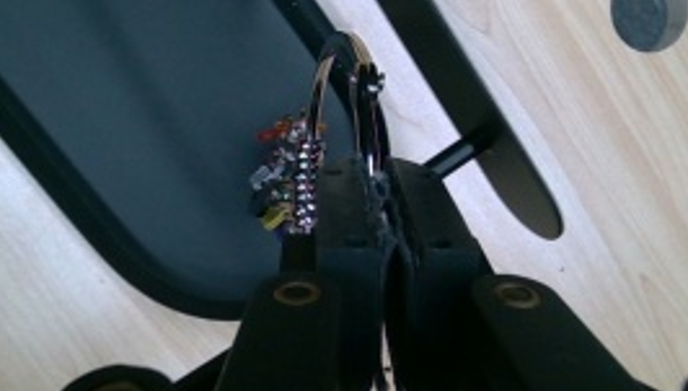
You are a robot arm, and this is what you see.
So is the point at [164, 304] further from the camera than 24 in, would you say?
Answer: No
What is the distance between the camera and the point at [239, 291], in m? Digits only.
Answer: 0.302
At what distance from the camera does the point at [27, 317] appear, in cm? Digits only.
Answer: 28.7
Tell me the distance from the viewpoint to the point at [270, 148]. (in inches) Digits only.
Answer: 11.6
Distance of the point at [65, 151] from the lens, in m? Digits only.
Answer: 0.279
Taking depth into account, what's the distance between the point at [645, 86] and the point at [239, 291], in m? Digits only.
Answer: 0.260
